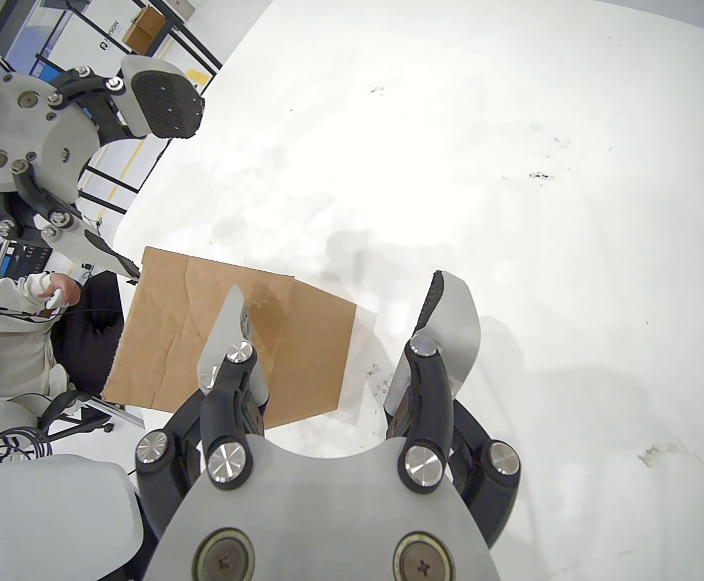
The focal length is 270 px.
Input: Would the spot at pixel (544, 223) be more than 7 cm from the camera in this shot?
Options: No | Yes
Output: Yes
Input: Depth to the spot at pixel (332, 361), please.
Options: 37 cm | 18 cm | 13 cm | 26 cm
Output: 18 cm
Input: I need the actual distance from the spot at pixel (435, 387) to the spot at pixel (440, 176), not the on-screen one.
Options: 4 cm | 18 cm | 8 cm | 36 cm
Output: 18 cm
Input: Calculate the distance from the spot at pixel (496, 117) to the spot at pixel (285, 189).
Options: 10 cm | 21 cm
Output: 21 cm
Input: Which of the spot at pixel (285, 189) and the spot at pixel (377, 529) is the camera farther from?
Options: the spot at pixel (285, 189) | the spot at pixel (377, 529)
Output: the spot at pixel (285, 189)
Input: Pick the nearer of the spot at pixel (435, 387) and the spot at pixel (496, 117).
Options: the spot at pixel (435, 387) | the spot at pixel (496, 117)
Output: the spot at pixel (435, 387)
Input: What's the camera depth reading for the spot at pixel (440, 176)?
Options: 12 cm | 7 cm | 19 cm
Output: 19 cm
